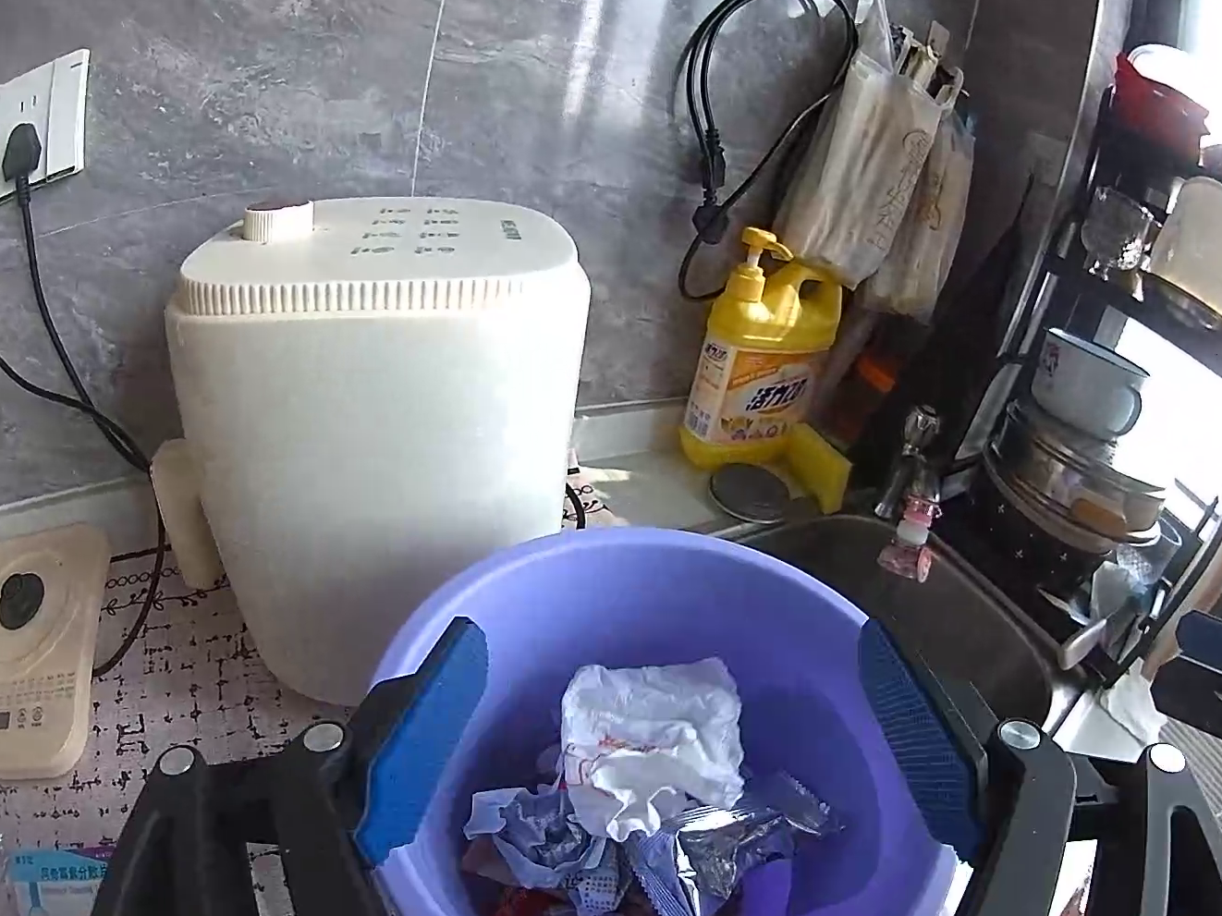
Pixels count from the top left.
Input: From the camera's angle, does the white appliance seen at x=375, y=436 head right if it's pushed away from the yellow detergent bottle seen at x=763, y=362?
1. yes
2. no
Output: 2
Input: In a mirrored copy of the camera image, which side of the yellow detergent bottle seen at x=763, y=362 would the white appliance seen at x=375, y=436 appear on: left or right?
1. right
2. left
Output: 1
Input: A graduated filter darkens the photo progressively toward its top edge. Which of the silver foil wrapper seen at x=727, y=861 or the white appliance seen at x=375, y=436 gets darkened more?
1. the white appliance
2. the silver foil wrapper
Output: 1
